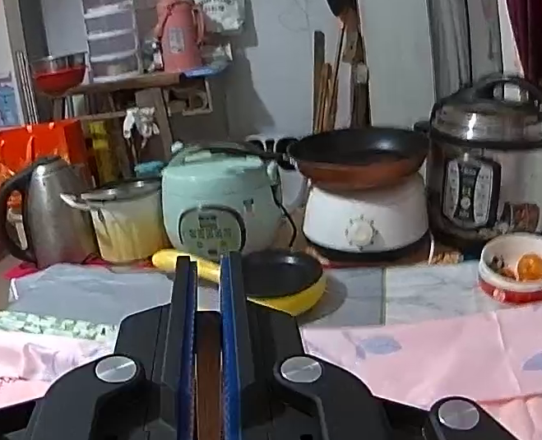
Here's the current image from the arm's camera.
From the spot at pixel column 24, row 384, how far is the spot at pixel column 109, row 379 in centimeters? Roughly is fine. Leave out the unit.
58

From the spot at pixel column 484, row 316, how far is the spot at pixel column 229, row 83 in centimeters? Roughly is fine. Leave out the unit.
201

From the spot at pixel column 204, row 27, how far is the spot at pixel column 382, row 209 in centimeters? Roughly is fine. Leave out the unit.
163

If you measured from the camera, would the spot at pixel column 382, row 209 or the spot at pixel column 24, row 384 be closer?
spot at pixel column 24, row 384

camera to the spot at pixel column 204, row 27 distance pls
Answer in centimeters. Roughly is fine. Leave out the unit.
212

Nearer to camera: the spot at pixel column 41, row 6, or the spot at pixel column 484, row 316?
spot at pixel column 484, row 316

